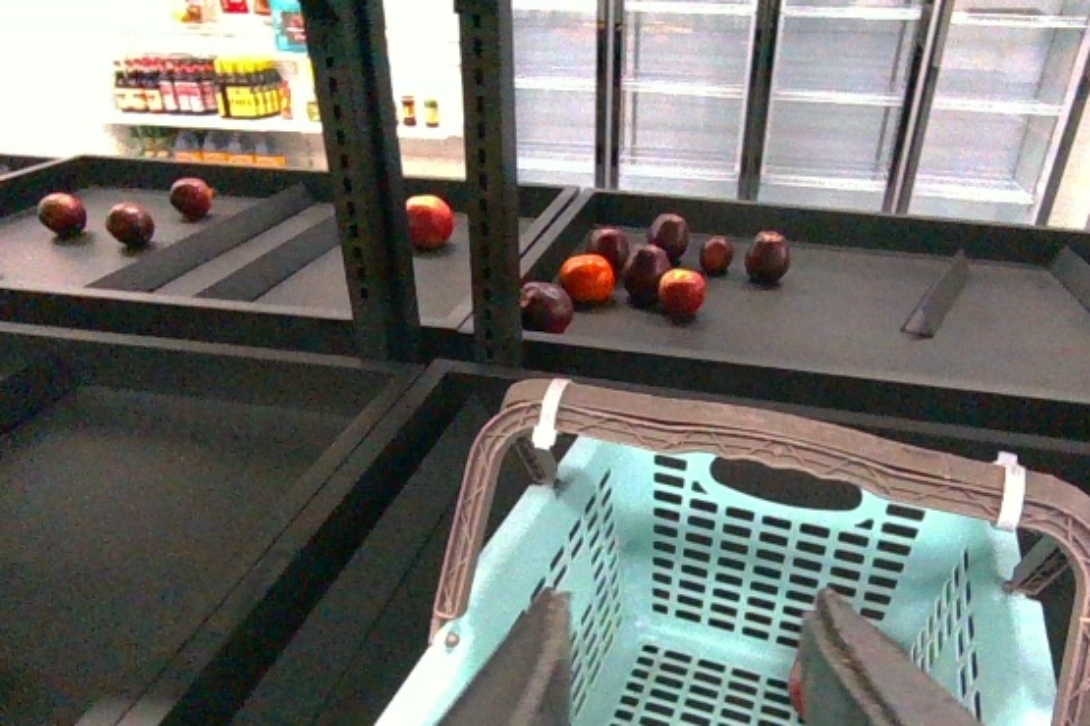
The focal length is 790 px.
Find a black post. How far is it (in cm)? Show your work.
Location: (497, 226)
Opposite edges: (465, 166), (514, 164)
Size in the image = sqrt((514 - 465)**2 + (166 - 164)**2) = 49 px
Real size ~ 5.1 cm
Distance from the camera = focal length * real size / size in the image = 790 * 5.1 / 49 = 82.2 cm
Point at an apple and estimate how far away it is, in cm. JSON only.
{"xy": [59, 210], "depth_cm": 146.4}
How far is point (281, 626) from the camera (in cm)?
59.7
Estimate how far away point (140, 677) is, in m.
0.508
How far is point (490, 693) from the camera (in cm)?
8.0
